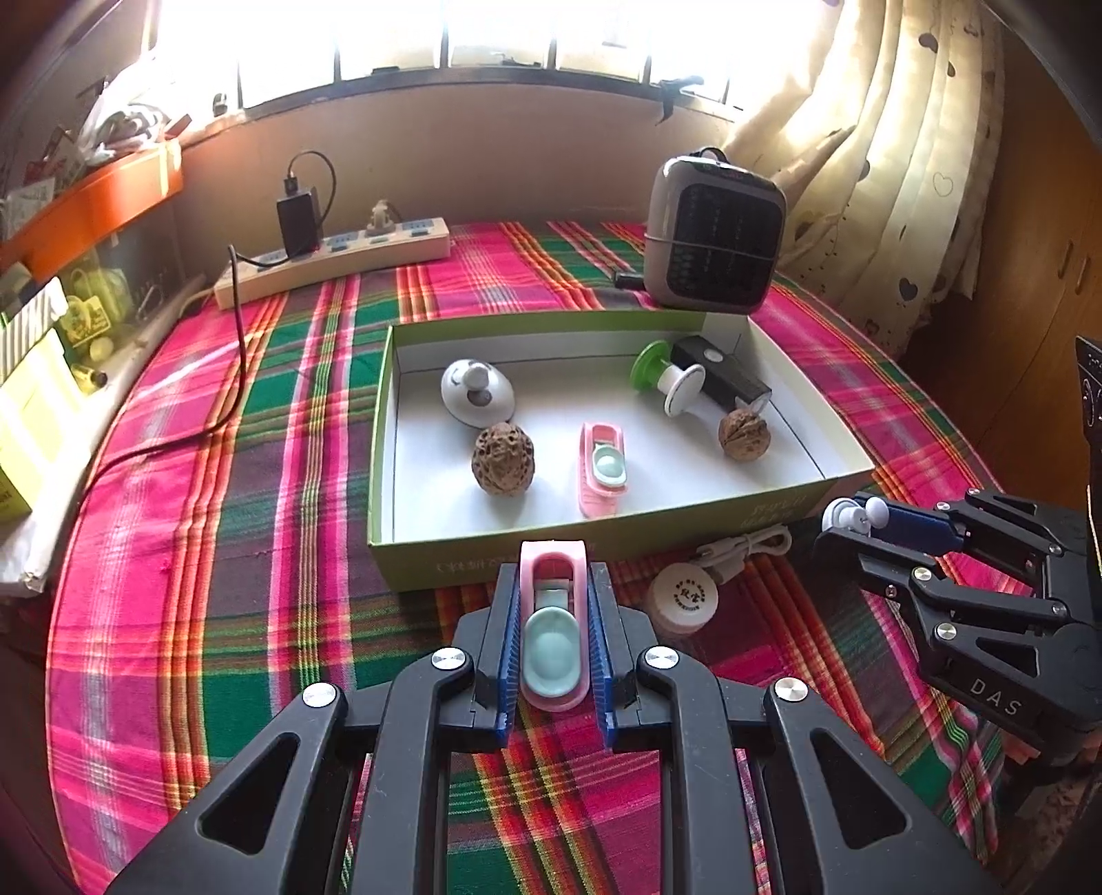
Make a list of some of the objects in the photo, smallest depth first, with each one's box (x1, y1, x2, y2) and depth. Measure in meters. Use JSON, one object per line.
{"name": "white round container", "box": [645, 562, 718, 636], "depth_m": 0.144}
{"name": "white cable", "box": [690, 525, 792, 585], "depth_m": 0.166}
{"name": "brown walnut", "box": [472, 423, 534, 496], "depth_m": 0.169}
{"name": "green cardboard box", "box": [368, 310, 873, 591], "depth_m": 0.174}
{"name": "brown walnut", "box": [718, 409, 771, 461], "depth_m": 0.201}
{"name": "black portable heater", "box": [643, 147, 786, 314], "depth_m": 0.270}
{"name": "black power adapter", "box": [277, 173, 322, 258], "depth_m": 0.302}
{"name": "white power strip", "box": [214, 218, 450, 310], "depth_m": 0.352}

